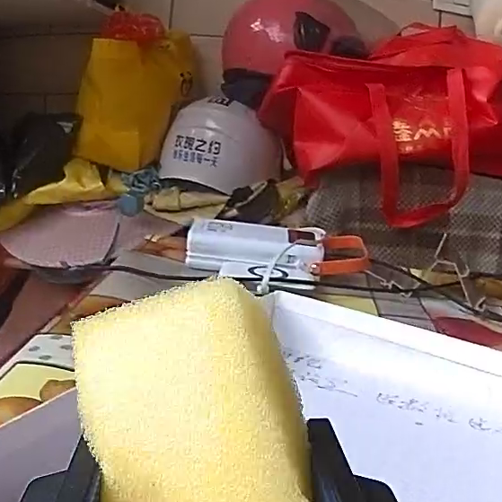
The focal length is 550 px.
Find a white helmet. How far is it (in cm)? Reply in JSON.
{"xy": [215, 145], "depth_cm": 86.7}
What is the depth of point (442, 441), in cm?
30.5
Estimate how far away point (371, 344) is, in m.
0.39
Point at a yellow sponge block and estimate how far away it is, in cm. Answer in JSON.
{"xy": [191, 418], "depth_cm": 9.9}
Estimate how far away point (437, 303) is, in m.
0.56
